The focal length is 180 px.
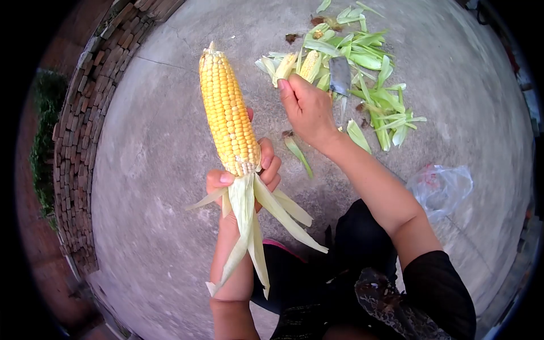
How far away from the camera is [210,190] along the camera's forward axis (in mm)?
207

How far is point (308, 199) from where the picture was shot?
2.118 ft

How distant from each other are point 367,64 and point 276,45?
0.413m

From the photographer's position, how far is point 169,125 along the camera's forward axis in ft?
2.292

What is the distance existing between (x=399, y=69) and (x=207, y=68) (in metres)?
0.873

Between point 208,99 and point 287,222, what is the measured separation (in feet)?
0.591

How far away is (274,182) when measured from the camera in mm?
228

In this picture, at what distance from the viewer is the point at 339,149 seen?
0.764 feet

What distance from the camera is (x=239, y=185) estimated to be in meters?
0.196

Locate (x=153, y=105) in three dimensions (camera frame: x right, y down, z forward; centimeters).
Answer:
(-69.6, -39.2, 70.0)

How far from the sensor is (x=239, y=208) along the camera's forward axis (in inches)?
7.64

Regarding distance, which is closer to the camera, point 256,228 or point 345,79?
point 256,228

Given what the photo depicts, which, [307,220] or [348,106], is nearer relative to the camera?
[307,220]

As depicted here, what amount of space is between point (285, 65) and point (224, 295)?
0.728 metres

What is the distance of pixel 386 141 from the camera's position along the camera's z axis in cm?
57.4

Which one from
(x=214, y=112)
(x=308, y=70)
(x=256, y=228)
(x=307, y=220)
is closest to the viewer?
(x=214, y=112)

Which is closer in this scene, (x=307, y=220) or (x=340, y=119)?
(x=307, y=220)

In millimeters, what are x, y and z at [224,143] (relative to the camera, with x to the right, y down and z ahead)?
(-64, -39, 188)

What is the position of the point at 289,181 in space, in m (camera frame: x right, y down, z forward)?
(0.029, 0.014, 0.643)

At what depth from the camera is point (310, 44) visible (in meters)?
0.578

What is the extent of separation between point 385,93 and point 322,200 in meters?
0.486

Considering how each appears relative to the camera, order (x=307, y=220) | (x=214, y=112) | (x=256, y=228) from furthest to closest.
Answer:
(x=307, y=220)
(x=256, y=228)
(x=214, y=112)

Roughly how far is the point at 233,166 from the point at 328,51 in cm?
69.2
